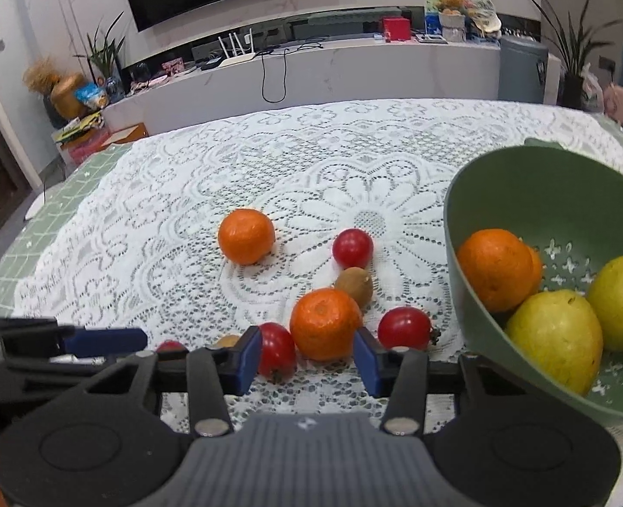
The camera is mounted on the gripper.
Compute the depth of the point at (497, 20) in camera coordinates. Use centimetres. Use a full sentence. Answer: The point at (497, 20) is at a depth of 120.2 centimeters.
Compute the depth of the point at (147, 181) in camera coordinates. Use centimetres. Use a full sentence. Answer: The point at (147, 181) is at a depth of 42.6 centimeters.
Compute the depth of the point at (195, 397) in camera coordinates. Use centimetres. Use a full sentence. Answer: The point at (195, 397) is at a depth of 6.7 centimeters.
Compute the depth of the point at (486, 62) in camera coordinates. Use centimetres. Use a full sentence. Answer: The point at (486, 62) is at a depth of 126.9 centimeters.
